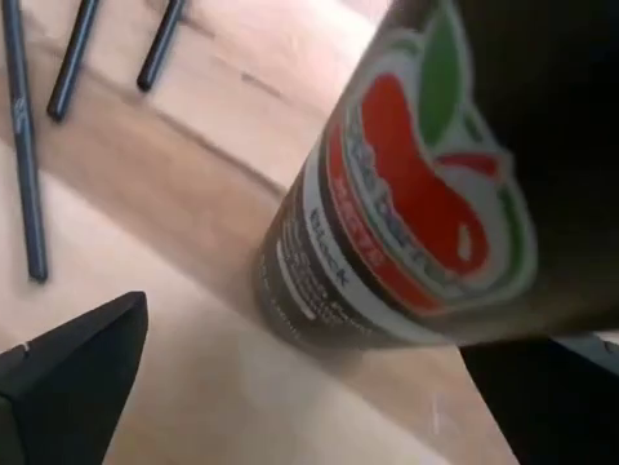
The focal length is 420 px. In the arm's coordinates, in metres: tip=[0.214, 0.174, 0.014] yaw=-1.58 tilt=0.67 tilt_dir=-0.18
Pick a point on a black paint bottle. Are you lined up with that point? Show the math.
Black paint bottle: at (388, 221)
Going straight down, the gripper lands at: (307, 303)
Error right in the picture ≈ 0.000 m
Error up in the picture ≈ 0.005 m
Picture right, in the arm's axes = (cos(yaw), sin(yaw)) = (cos(-1.58), sin(-1.58)) = (-0.009, -1.000)
Picture up, in the arm's axes = (-sin(yaw), cos(yaw)) = (1.000, -0.009)
Move = error right × picture right + error up × picture up = 0.000 × (-0.009, -1.000) + 0.005 × (1.000, -0.009) = (0.005, 0.000) m
Target = tip + move = (0.214, 0.174) + (0.005, 0.000) = (0.219, 0.174) m
Distance to move = √(0.005² + 0.000²) = 0.005 m
Lined up (within 0.02 m)? 0.005 < 0.02, so yes
